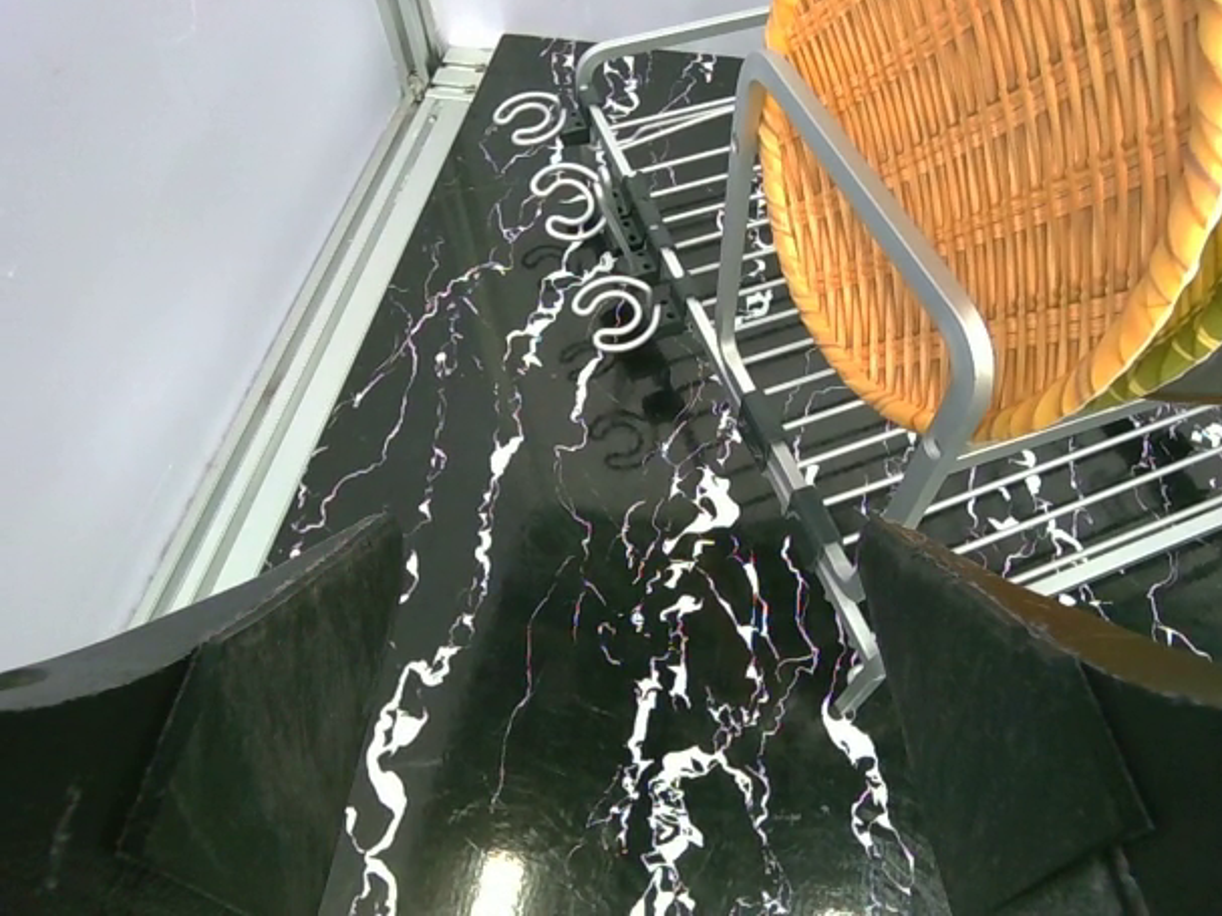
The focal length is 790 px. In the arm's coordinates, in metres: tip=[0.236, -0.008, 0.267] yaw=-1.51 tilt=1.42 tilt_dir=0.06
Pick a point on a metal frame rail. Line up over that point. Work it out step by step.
Metal frame rail: pixel (687, 220)
Going straight down, the gripper lands at: (644, 769)
Offset right in the image ≈ 0.027 m
Offset up in the image ≈ 0.358 m
Image right, in the arm's axes = (cos(yaw), sin(yaw)) = (cos(-1.51), sin(-1.51)) = (0.061, -0.998)
Image up, in the arm's axes = (-sin(yaw), cos(yaw)) = (0.998, 0.061)
Move = offset right × image right + offset up × image up = 0.027 × (0.061, -0.998) + 0.358 × (0.998, 0.061) = (0.359, -0.005) m
Target = tip + move = (0.236, -0.008) + (0.359, -0.005) = (0.595, -0.013) m
Distance to move = √(0.359² + (-0.005)²) = 0.359 m
Lined up to begin with (within 0.02 m)? 0.359 ≥ 0.02, so no
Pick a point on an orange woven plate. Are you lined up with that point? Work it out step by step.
Orange woven plate: pixel (1039, 99)
Going straight down, the gripper lands at: (644, 769)
Offset right in the image ≈ 0.096 m
Offset up in the image ≈ 0.108 m
Image right, in the arm's axes = (cos(yaw), sin(yaw)) = (cos(-1.51), sin(-1.51)) = (0.061, -0.998)
Image up, in the arm's axes = (-sin(yaw), cos(yaw)) = (0.998, 0.061)
Move = offset right × image right + offset up × image up = 0.096 × (0.061, -0.998) + 0.108 × (0.998, 0.061) = (0.114, -0.089) m
Target = tip + move = (0.236, -0.008) + (0.114, -0.089) = (0.350, -0.097) m
Distance to move = √(0.114² + (-0.089)²) = 0.145 m
Lined up (within 0.02 m)? 0.145 ≥ 0.02, so no
